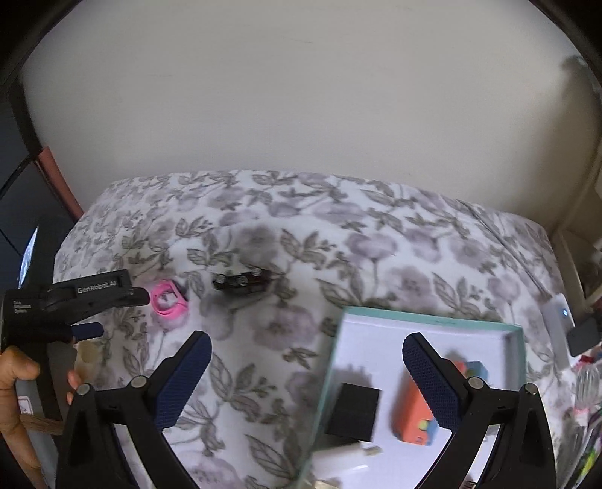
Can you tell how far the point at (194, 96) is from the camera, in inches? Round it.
The depth is 14 inches.

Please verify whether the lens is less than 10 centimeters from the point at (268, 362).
No

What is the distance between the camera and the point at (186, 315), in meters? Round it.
0.27 meters from the camera.

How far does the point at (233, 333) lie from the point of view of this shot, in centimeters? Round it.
Roughly 25 centimeters.

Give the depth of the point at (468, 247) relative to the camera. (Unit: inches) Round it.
The depth is 11 inches.

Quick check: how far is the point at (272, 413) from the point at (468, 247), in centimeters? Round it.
I get 34 centimeters.

